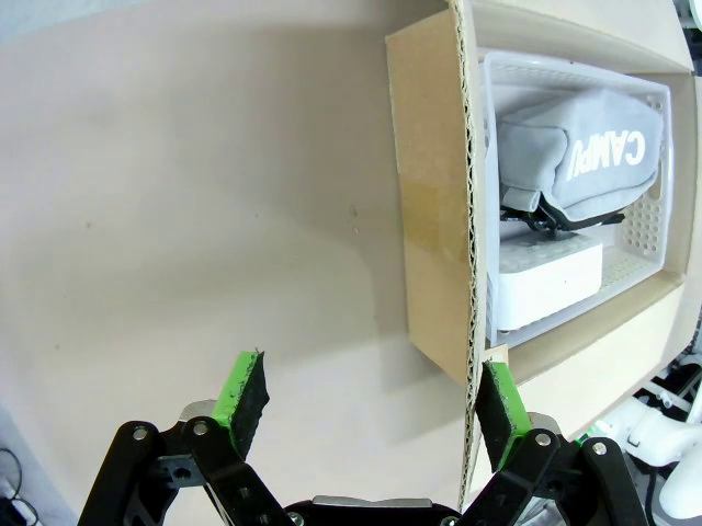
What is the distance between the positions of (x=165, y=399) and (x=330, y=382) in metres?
0.140

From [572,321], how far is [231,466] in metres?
0.340

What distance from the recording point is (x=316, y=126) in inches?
10.64

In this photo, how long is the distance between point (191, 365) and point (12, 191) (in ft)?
0.618

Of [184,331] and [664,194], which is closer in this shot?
[184,331]

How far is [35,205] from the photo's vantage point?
0.209m

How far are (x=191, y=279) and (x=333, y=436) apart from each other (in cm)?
19.6

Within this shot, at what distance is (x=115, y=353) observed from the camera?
0.842 ft

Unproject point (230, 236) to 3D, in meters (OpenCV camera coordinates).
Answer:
(-0.084, -0.023, 0.269)

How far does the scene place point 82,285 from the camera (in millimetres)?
236

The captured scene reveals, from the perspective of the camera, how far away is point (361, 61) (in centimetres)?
26.8

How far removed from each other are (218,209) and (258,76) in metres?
0.097

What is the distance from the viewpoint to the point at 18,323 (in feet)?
0.724

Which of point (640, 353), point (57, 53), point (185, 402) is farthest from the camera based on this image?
point (640, 353)

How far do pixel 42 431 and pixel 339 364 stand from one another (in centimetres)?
27.2

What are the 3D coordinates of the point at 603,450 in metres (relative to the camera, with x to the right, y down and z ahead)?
(0.067, 0.048, 0.083)

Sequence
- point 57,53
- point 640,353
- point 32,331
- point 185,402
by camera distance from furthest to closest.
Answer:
1. point 640,353
2. point 185,402
3. point 32,331
4. point 57,53

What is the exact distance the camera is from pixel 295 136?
0.876ft

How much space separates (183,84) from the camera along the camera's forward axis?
9.00 inches

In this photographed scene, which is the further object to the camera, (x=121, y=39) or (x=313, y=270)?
(x=313, y=270)

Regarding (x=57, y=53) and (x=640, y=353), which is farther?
(x=640, y=353)

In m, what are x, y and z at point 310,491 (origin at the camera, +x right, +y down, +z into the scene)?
(-0.041, 0.226, 0.360)

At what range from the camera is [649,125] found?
303 millimetres
